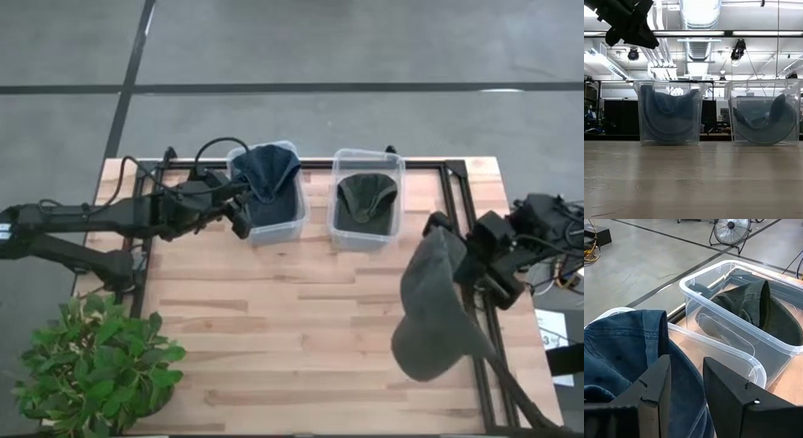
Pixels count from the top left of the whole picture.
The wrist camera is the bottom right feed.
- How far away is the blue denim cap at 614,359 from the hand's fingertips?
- The blue denim cap at 614,359 sits 20.4 cm from the gripper's fingertips.
